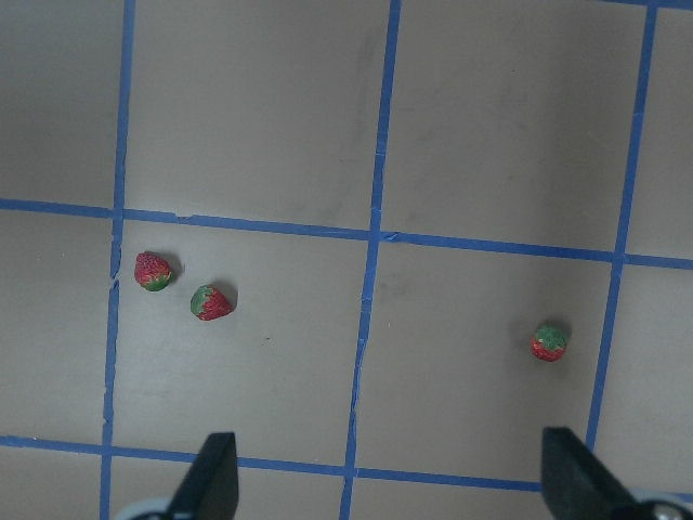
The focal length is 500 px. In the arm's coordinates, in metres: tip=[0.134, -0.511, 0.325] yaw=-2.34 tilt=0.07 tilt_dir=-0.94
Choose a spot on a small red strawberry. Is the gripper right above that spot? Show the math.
Small red strawberry: at (153, 270)
Going straight down, the gripper lands at: (360, 307)
Offset right in the picture ≈ -0.190 m
Offset up in the picture ≈ 0.043 m
Picture right, in the arm's axes = (cos(yaw), sin(yaw)) = (cos(-2.34), sin(-2.34)) = (-0.696, -0.718)
Picture up, in the arm's axes = (-sin(yaw), cos(yaw)) = (0.718, -0.696)
Move = offset right × picture right + offset up × picture up = -0.190 × (-0.696, -0.718) + 0.043 × (0.718, -0.696) = (0.163, 0.106) m
Target = tip + move = (0.134, -0.511) + (0.163, 0.106) = (0.297, -0.405) m
Length of the move = √(0.163² + 0.106²) = 0.194 m
Lined up (within 0.02 m)? 0.194 ≥ 0.02, so no
